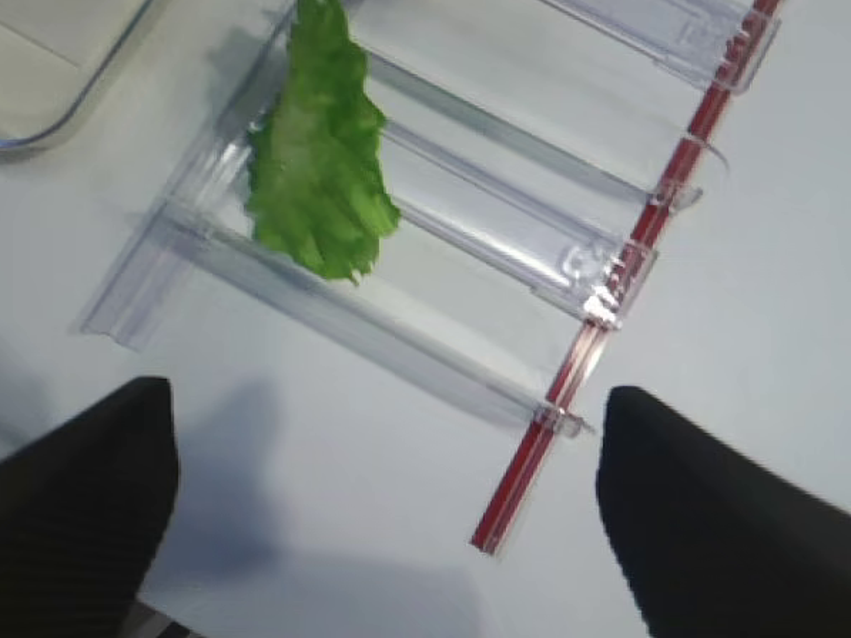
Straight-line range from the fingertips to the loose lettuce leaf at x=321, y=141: 12.0 centimeters.
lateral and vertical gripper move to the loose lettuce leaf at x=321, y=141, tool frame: Left 2.3 centimeters, up 2.7 centimeters.
